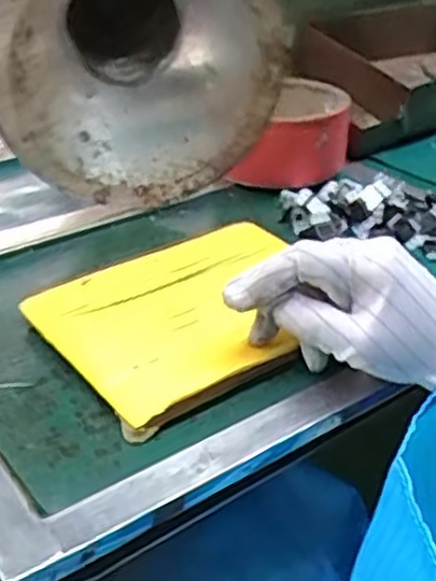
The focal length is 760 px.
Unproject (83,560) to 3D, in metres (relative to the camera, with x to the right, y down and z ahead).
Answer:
(-0.061, 0.122, 0.338)

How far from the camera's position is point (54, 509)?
0.356m

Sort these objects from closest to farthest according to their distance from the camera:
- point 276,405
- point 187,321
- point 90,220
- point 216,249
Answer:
point 276,405 → point 187,321 → point 216,249 → point 90,220

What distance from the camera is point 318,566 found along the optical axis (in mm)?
506

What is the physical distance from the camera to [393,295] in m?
0.409

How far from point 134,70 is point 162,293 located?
264 millimetres

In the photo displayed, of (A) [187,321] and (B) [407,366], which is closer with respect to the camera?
(B) [407,366]

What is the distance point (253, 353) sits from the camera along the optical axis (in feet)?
1.478

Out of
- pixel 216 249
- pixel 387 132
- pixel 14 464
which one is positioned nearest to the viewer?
pixel 14 464

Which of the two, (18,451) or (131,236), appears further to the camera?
(131,236)

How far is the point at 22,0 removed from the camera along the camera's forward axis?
505 millimetres

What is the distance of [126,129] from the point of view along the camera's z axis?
2.101 feet

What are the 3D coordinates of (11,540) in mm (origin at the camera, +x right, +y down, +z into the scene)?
(-94, 114, 337)

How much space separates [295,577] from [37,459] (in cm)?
20.3

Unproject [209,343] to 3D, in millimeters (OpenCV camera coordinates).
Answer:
(-5, 32, 455)

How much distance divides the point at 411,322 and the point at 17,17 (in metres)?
0.330

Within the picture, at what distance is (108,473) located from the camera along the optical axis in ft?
1.245

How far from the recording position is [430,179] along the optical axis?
693 mm

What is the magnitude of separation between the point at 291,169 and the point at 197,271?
17.4 centimetres

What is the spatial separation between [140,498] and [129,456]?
3.3 cm

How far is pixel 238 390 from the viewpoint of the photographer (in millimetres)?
440

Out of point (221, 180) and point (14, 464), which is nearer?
point (14, 464)

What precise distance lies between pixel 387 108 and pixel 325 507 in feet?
1.280
